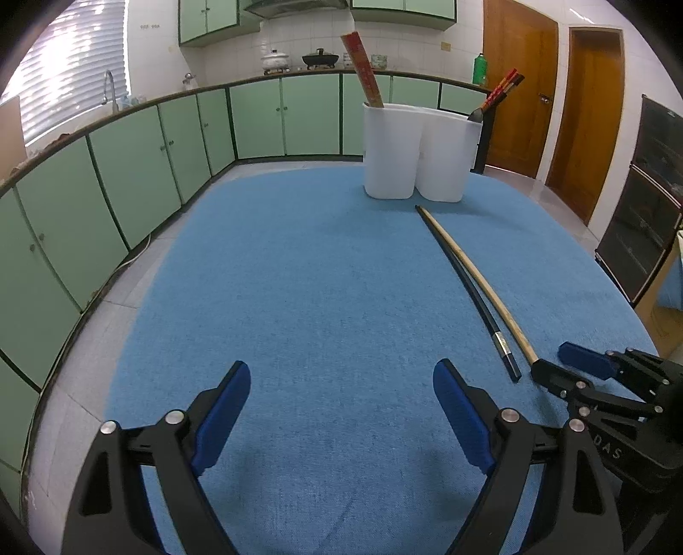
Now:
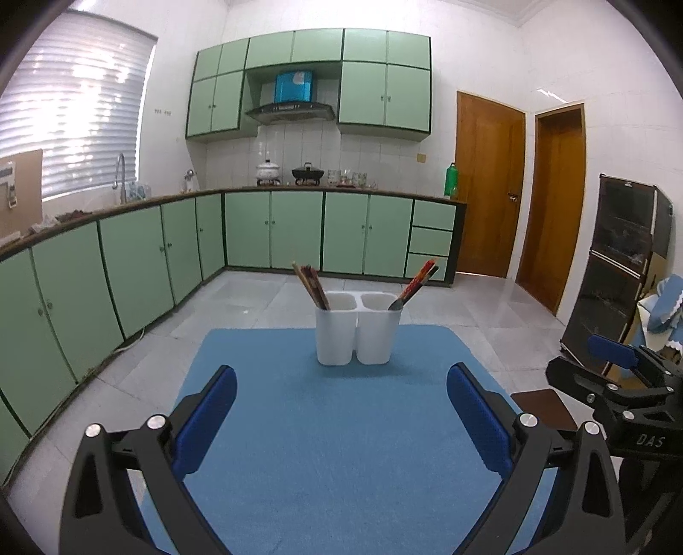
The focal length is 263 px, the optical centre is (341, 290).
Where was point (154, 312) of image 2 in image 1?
[160, 215]
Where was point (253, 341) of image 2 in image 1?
[272, 182]
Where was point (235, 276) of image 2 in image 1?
[248, 169]
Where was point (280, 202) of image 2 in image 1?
[292, 87]
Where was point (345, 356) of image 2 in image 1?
[407, 185]
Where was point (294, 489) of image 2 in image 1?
[359, 387]
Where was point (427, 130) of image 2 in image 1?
[453, 18]
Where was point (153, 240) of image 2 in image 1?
[152, 141]
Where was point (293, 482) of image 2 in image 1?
[355, 374]
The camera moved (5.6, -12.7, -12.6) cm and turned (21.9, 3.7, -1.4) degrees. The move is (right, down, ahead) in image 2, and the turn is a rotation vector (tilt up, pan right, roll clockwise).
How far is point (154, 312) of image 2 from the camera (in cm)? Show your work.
Same point in image 1: (160, 215)
Lens distortion: too large to triangulate
Depth ≈ 133.2 cm
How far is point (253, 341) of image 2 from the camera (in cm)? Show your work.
Same point in image 1: (272, 182)
Lens distortion: too large to triangulate
Depth ≈ 52.2 cm
